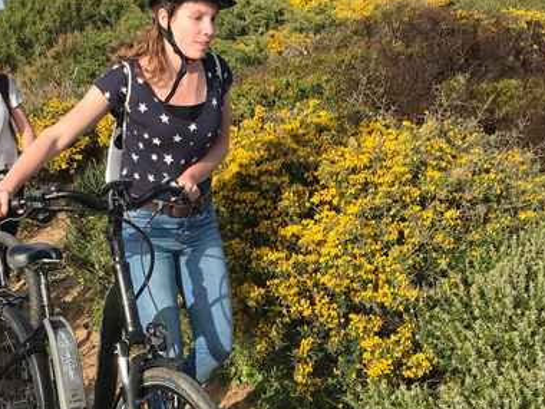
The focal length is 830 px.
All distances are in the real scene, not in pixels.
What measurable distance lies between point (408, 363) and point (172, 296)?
1.46 meters

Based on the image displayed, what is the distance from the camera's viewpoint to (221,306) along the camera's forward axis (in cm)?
370

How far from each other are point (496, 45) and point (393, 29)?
3.37ft

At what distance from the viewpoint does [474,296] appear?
167 inches

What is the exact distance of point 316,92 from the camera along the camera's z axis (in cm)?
705

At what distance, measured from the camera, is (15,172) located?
321 centimetres

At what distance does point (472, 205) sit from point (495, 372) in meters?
1.40

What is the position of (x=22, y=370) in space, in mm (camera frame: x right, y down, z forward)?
(-1187, 788, 3815)

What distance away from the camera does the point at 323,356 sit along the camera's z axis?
4.72 meters

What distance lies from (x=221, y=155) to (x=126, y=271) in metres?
0.77

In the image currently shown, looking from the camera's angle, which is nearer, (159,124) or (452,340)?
(159,124)

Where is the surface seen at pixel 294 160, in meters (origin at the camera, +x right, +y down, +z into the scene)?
(0.14, -0.28, 5.24)

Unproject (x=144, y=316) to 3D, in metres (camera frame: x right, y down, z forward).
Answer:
(-0.57, 0.49, 3.61)

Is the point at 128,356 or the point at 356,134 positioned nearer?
the point at 128,356

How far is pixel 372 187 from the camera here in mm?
4803

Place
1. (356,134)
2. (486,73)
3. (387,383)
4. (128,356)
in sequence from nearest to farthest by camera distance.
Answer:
1. (128,356)
2. (387,383)
3. (356,134)
4. (486,73)

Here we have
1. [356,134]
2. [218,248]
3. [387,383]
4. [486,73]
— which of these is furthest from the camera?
[486,73]

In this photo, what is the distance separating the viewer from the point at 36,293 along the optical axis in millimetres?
3649

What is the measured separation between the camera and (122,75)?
342 centimetres

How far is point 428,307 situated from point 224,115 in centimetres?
165

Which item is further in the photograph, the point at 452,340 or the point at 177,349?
the point at 452,340

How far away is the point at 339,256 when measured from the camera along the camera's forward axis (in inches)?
179

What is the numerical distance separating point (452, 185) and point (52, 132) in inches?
101
